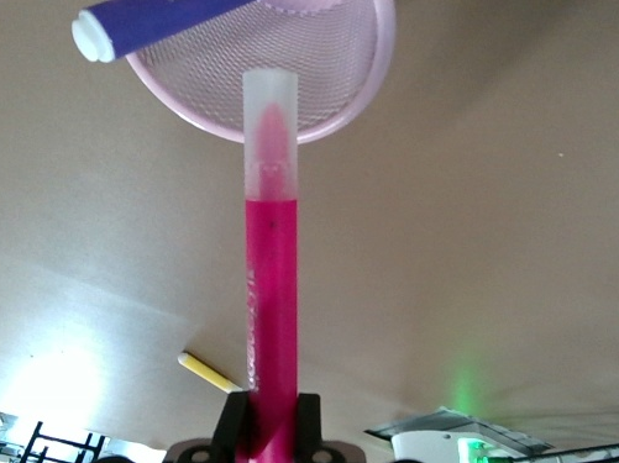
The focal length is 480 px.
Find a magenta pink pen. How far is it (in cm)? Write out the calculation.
Pixel: (271, 89)
Edge pixels: (247, 287), (297, 287)
Size in pixels = 297 − 247 = 50 px
Actual size ≈ 1.4 cm
Distance from the camera = focal length × actual size ÷ size in pixels = 480 × 1.4 ÷ 50 = 13.4 cm
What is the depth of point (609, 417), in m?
0.637
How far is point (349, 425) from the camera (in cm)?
81.3
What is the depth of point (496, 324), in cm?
47.3
